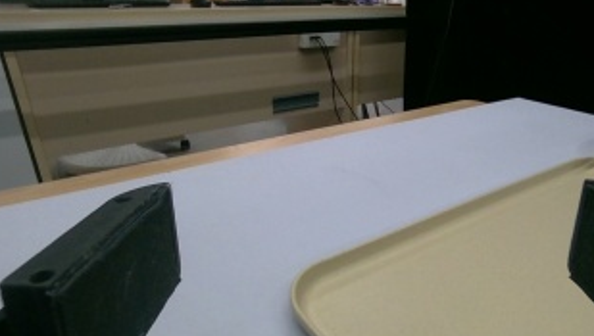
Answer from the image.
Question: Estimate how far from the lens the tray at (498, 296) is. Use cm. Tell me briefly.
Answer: The tray at (498, 296) sits about 24.1cm away.

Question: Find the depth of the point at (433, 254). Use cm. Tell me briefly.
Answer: 28.3cm, roughly.

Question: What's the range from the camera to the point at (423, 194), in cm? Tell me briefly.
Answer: The camera is 37.3cm from the point at (423, 194).

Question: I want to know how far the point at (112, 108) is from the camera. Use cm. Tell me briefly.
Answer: Estimated at 134.5cm.

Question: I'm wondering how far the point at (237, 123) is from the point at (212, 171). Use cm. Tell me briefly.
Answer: approx 115.2cm

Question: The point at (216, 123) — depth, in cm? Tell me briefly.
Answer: Looks like 152.7cm.

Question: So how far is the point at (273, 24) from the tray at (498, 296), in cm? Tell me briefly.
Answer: Roughly 109.4cm.

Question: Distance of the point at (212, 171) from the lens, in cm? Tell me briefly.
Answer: Maybe 43.4cm.

